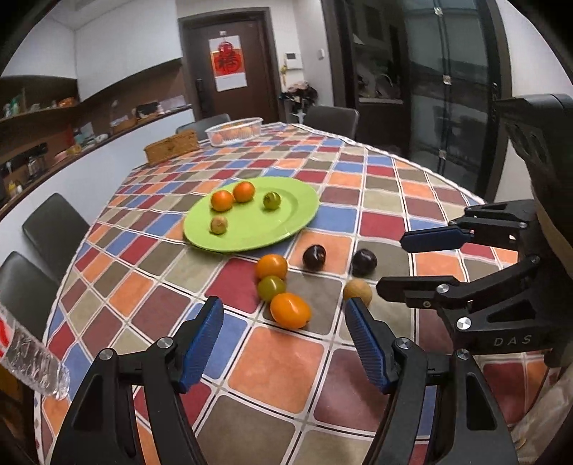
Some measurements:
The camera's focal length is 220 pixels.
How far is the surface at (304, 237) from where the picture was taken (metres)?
Roughly 0.297 metres.
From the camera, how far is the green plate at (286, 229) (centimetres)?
The camera is 29.0 centimetres from the green plate at (286, 229).
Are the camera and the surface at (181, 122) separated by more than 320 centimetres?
no
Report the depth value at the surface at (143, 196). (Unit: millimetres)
Somewhere near 540 millimetres.
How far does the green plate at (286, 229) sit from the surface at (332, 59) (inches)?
About 79.5 inches, straight-line.
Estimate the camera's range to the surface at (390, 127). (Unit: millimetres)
Estimated at 2010 millimetres.
